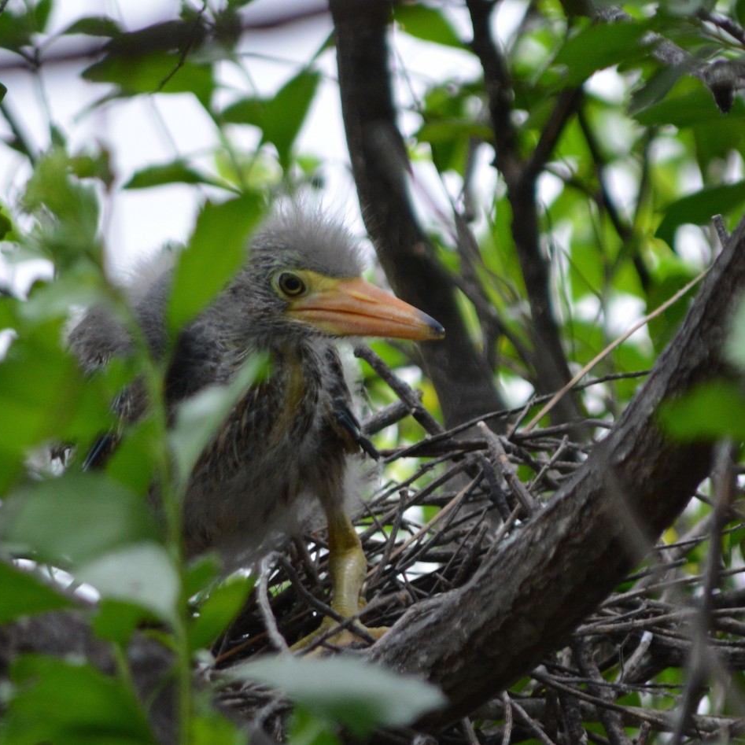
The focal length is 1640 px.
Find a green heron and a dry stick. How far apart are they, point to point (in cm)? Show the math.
Green heron: at (278, 407), depth ≈ 75.7 cm
Dry stick: at (613, 348), depth ≈ 66.2 cm
Offset in the image plane ≈ 13.7 cm
Depth offset = 75.7 - 66.2 = 9.5 cm
Straight-line distance = sqrt(offset in the image plane^2 + depth offset^2) = sqrt(13.7^2 + 9.5^2) = 16.7 cm
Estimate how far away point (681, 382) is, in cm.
50.3
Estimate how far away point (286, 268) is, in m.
0.80
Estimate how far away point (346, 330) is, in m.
0.77
